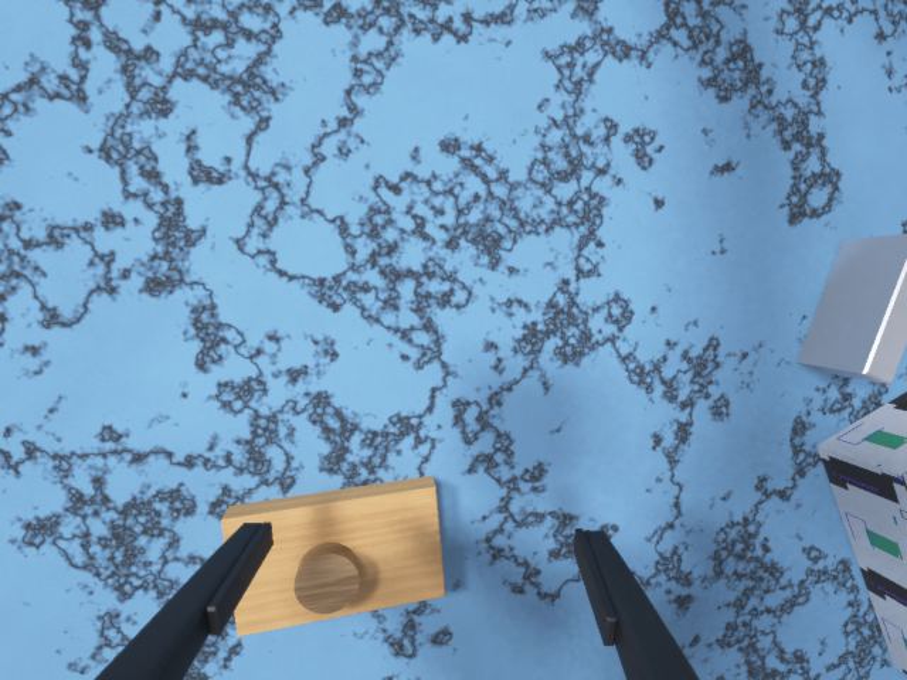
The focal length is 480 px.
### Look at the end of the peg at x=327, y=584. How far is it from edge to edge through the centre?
Roughly 22mm.

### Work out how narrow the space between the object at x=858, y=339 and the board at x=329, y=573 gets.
Roughly 167mm.

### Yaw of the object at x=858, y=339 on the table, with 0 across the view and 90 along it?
Roughly 70°.

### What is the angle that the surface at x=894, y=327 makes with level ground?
Roughly 0°.

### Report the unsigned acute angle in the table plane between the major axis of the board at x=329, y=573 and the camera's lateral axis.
Roughly 5°.

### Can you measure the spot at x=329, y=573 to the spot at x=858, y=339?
Roughly 219mm.

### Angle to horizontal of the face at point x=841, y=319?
Roughly 90°.

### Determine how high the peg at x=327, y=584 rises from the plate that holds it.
Roughly 8mm.

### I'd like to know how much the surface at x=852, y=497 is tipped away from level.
Roughly 90°.

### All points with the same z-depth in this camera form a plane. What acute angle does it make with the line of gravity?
Roughly 78°.

